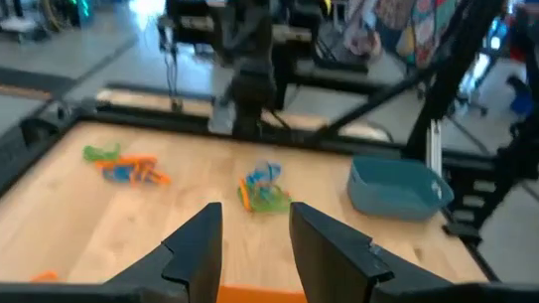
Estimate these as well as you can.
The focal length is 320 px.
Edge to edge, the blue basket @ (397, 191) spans 16.4 cm.
